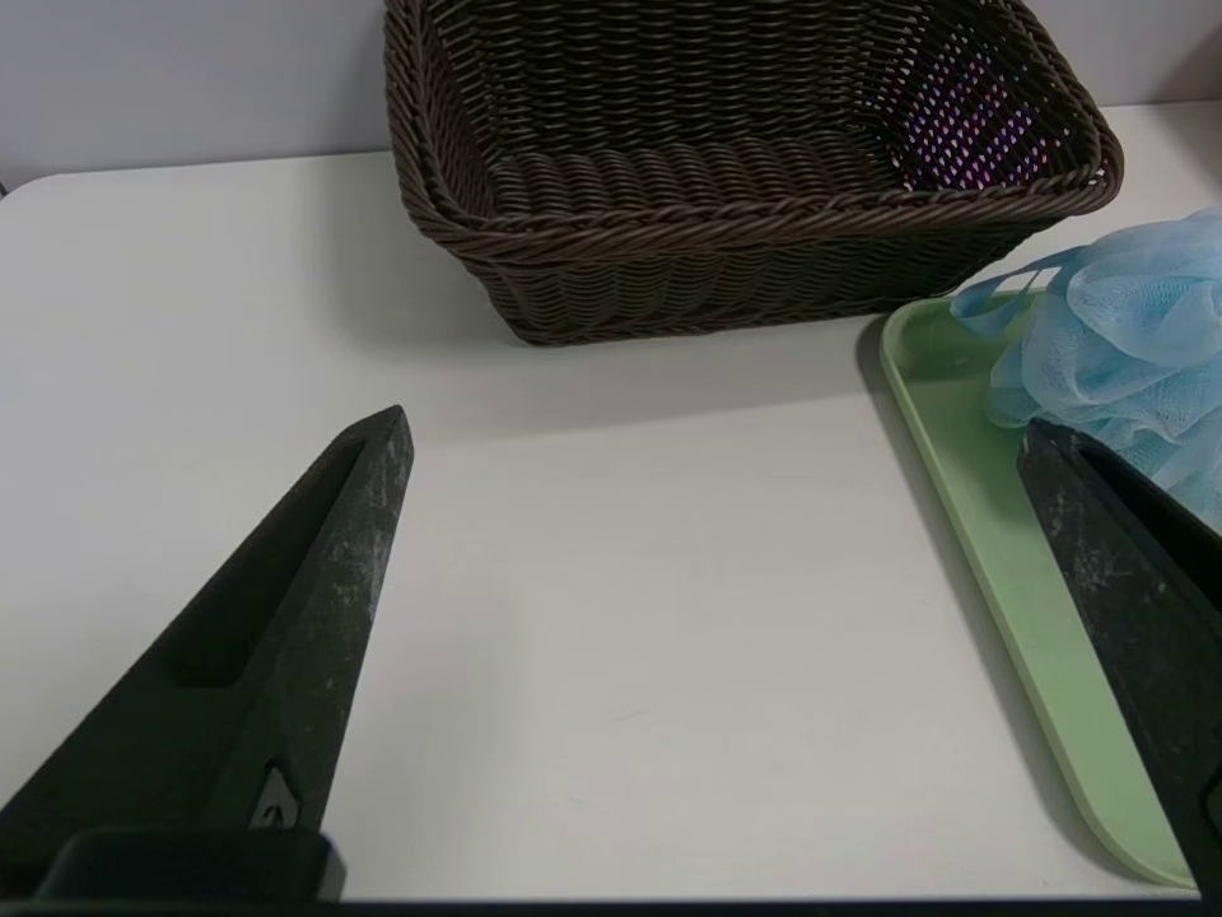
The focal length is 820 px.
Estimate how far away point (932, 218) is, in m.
0.31
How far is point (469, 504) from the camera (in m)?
0.34
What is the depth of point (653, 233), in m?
0.29
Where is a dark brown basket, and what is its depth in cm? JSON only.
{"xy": [693, 167], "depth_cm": 45.7}
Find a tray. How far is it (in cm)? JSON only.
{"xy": [936, 358], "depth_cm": 39.8}
